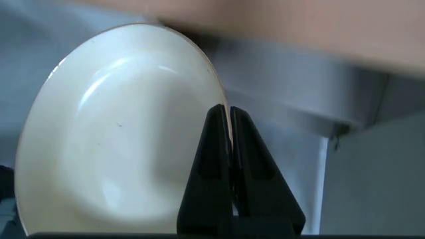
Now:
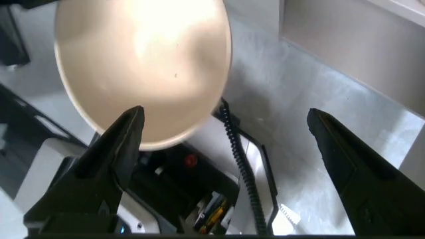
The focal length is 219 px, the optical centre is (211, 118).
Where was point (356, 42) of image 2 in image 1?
[264, 115]
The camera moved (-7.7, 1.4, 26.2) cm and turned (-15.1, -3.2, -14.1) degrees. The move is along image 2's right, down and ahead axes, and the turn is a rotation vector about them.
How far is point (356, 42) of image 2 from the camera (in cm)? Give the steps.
Same point in image 1: (264, 115)
Lens distortion: small
With the camera's turn undone = (264, 115) rotated by (15.1, 3.2, 14.1) degrees = (285, 71)
Parallax in x = 285 − 356 = -71 px
Pixels from centre = 285 − 211 = 74 px
Depth = (focal length × move right − pixels from centre × move ahead) / parallax = (219 × (-7.7) − 74 × 26.2) / (-71) = (-1686.3 − 1938.8) / (-71) = -3625.1 / (-71) = 51.1 cm
